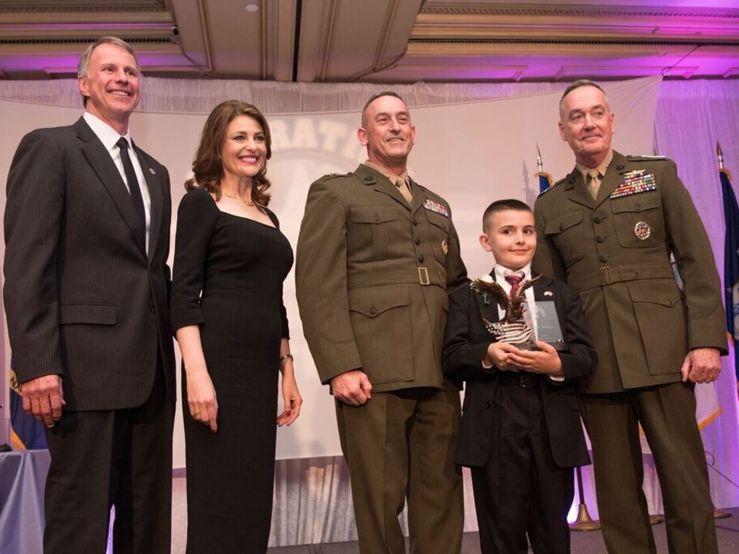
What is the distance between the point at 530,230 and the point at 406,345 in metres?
0.57

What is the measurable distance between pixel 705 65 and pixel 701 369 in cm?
426

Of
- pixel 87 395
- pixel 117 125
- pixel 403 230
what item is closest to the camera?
pixel 87 395

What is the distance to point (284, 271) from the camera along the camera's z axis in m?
2.08

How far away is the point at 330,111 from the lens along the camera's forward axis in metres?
4.98

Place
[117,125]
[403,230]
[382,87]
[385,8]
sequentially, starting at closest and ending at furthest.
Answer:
[117,125] → [403,230] → [385,8] → [382,87]

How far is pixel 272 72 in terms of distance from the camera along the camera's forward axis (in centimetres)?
526

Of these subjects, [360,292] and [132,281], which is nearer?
[132,281]

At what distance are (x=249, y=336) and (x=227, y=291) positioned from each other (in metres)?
0.14

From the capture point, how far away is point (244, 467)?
1859mm

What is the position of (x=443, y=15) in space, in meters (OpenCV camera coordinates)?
(0.51, -1.82, 4.93)

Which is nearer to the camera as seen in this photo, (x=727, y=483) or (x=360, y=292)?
(x=360, y=292)

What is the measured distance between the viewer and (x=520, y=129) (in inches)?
198

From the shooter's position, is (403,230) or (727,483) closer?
(403,230)

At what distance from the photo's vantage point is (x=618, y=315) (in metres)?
2.33

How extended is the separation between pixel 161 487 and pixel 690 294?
1.74 m

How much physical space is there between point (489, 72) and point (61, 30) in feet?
10.3

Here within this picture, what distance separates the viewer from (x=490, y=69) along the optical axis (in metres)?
5.49

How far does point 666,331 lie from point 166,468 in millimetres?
1602

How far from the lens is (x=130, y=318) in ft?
5.77

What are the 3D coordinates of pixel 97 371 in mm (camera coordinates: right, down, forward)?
(-651, 226, 1690)

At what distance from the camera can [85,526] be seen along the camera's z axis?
162 centimetres

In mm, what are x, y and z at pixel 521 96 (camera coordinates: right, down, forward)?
(1093, -1301, 5094)
